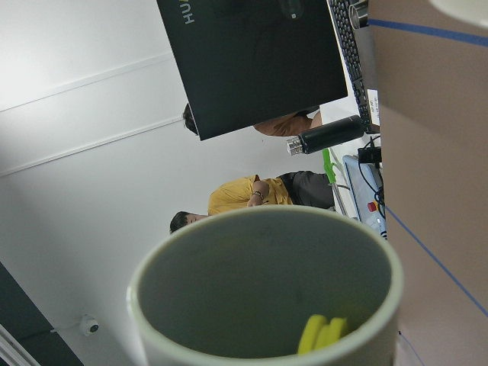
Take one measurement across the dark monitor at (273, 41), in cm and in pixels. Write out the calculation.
Real size: about 31.3 cm
Edge pixels: (179, 70), (332, 24)
Size in the image = sqrt((332 - 179)^2 + (70 - 24)^2) = 160 px
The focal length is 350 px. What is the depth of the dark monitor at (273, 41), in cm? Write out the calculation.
Distance = focal length * real size / size in the image = 350 * 31.3 / 160 = 68.5 cm
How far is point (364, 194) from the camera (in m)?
1.12
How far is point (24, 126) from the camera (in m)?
2.43
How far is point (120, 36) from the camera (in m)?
2.30
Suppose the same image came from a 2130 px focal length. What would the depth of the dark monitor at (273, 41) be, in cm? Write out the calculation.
Distance = focal length * real size / size in the image = 2130 * 31.3 / 160 = 416.7 cm
